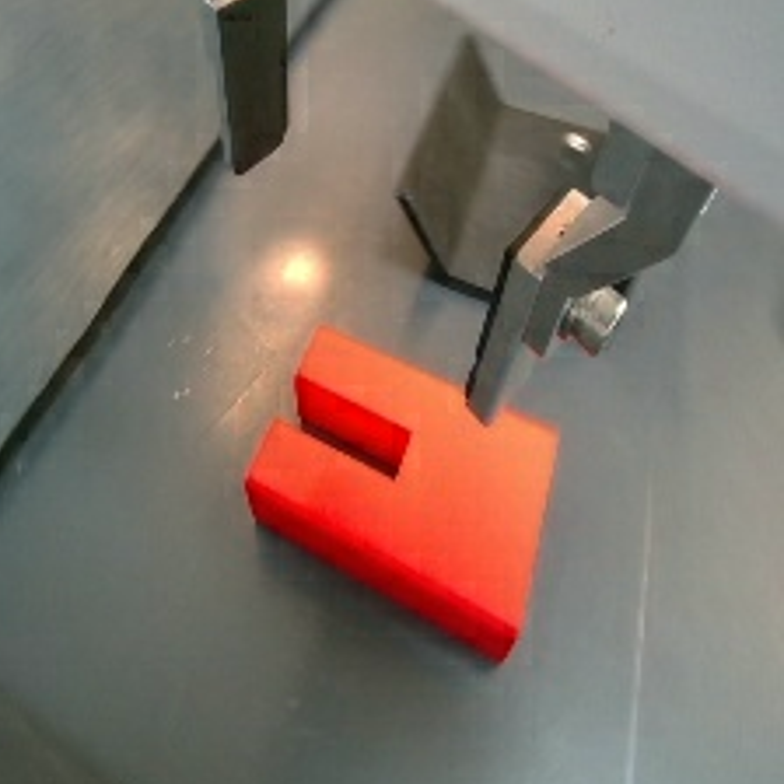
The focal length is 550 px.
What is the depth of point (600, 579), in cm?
20.2
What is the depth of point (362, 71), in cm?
36.9
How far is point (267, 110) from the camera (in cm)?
15.2
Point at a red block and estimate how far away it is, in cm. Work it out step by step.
Pixel: (453, 540)
Edges: (276, 424), (538, 550)
Apparent span = sqrt((538 - 276)**2 + (550 - 424)**2) = 291 px
Real span ~ 9.9 cm
Distance = focal length * real span / apparent span = 550 * 9.9 / 291 = 18.7 cm
